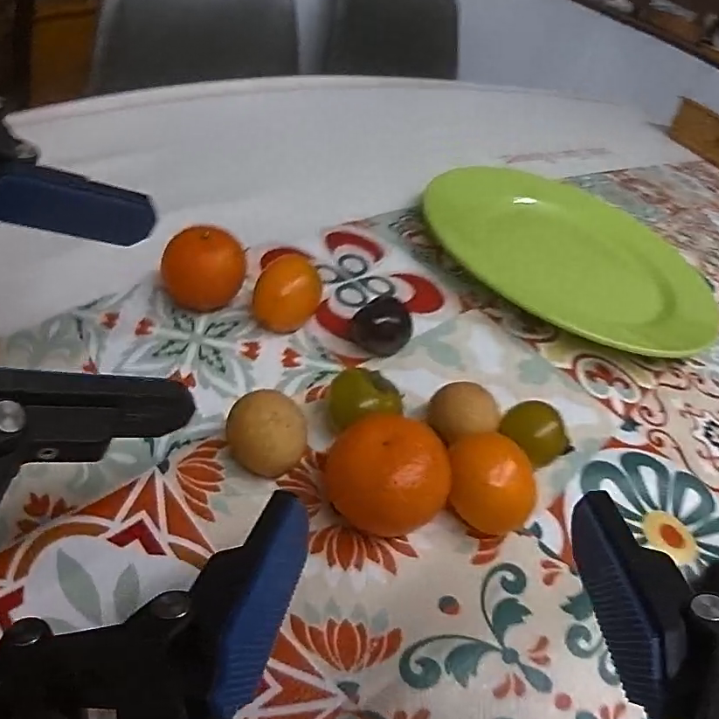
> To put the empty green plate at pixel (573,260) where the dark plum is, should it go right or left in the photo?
left
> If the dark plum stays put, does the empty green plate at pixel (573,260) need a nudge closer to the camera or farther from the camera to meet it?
closer
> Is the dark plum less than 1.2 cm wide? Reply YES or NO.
NO
